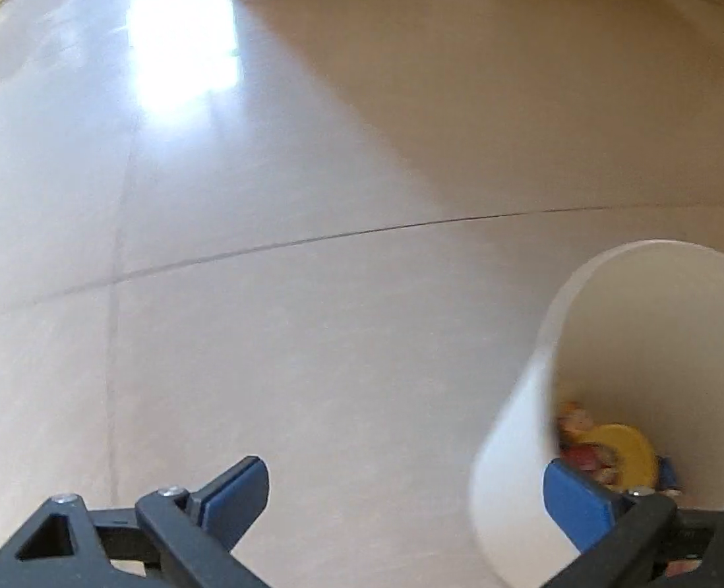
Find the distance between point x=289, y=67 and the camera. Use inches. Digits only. 31.5
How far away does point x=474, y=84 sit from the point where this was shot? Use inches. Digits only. 30.5
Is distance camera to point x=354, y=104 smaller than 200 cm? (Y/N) Y
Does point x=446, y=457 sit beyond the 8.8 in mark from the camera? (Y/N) Y
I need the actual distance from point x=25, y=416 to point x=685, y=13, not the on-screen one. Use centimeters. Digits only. 187.5
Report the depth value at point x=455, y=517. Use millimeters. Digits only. 425
